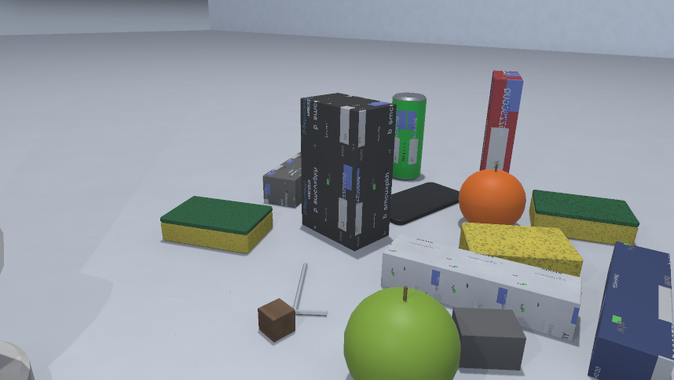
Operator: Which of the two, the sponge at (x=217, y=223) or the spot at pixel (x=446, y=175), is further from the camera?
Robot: the spot at pixel (x=446, y=175)
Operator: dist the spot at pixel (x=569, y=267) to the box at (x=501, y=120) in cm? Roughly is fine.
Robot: roughly 23 cm
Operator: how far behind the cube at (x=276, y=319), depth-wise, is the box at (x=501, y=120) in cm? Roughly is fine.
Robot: roughly 23 cm
